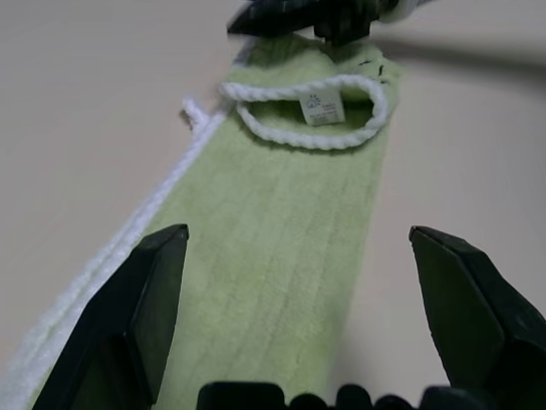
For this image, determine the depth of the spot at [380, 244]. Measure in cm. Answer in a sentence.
The camera sees the spot at [380, 244] at a depth of 22.6 cm.
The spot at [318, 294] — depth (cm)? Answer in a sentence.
The camera is separated from the spot at [318, 294] by 20.3 cm.
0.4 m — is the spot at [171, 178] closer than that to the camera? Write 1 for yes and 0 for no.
1
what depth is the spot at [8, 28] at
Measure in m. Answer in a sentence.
The spot at [8, 28] is at a depth of 0.429 m.
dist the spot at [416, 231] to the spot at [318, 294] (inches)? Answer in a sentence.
The Euclidean distance from the spot at [416, 231] to the spot at [318, 294] measures 3.8 in.
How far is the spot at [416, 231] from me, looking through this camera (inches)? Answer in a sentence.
Relative to the camera, the spot at [416, 231] sits at a depth of 4.6 in.
